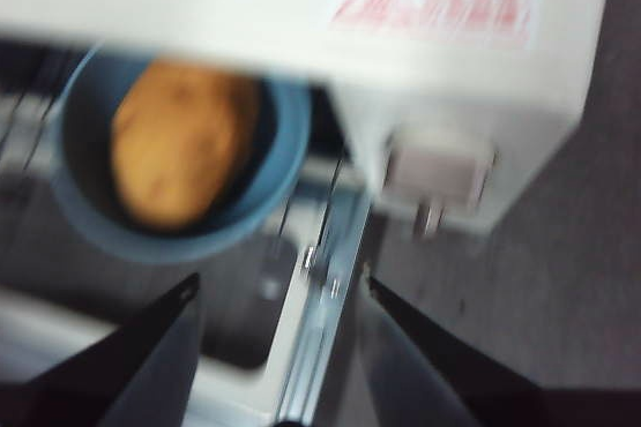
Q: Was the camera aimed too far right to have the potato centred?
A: yes
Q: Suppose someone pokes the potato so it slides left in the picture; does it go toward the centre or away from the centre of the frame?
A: away from the centre
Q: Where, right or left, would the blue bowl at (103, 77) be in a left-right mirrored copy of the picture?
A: right
